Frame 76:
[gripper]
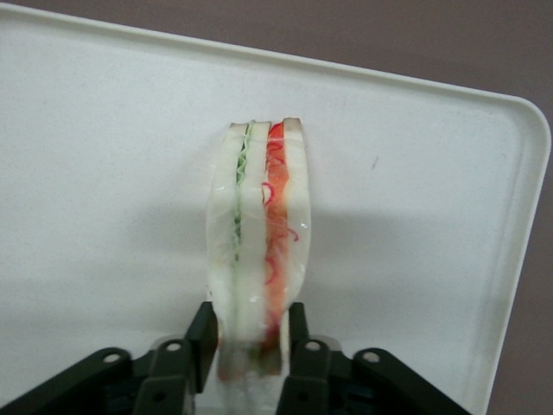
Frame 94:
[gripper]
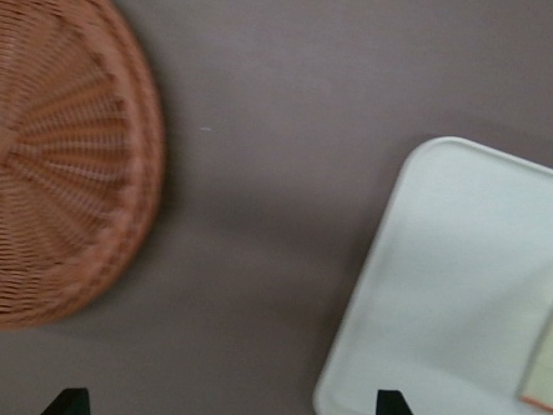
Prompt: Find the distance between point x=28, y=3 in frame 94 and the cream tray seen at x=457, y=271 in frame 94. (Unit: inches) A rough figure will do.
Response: Approximately 15 inches.

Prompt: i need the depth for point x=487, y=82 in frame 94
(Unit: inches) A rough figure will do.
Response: 14 inches or so.

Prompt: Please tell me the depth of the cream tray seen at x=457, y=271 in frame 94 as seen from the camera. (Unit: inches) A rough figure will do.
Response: The camera is 15 inches from the cream tray seen at x=457, y=271 in frame 94.

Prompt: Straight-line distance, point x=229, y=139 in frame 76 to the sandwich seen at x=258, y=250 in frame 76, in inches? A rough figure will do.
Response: 3 inches

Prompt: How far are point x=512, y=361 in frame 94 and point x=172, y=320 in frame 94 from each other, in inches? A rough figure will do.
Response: The distance is about 11 inches.

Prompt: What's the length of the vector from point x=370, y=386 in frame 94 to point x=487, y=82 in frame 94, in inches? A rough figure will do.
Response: The distance is about 10 inches.

